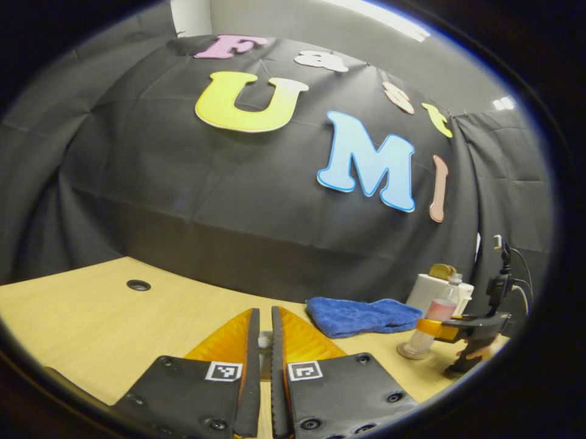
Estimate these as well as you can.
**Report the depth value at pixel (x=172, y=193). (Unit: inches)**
About 17.5 in.

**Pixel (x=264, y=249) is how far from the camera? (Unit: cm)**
About 50.6 cm.

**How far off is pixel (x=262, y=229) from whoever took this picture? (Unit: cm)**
About 50.4 cm.

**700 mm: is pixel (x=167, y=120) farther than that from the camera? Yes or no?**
No.

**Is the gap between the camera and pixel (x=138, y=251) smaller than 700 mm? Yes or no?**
Yes.

